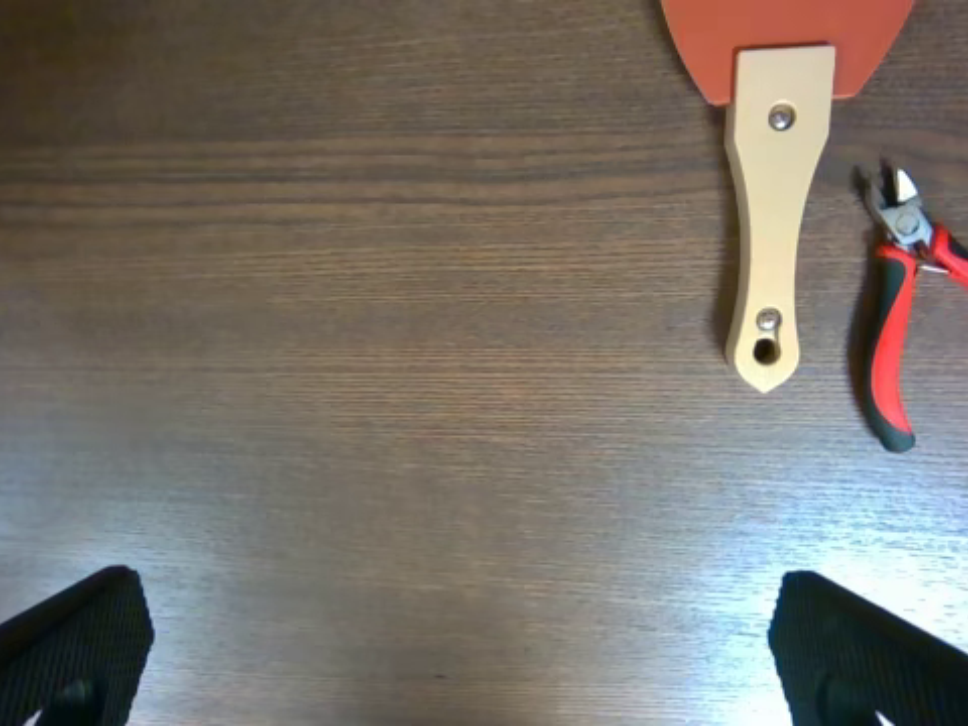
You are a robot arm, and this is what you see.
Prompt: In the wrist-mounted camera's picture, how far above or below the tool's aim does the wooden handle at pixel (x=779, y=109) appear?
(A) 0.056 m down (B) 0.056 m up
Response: (B) 0.056 m up

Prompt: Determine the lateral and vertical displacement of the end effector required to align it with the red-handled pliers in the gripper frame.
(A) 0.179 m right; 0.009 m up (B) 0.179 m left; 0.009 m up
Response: (A) 0.179 m right; 0.009 m up

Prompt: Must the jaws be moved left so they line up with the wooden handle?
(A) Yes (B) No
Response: (B) No

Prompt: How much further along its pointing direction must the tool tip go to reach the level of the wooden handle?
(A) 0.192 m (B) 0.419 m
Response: (A) 0.192 m

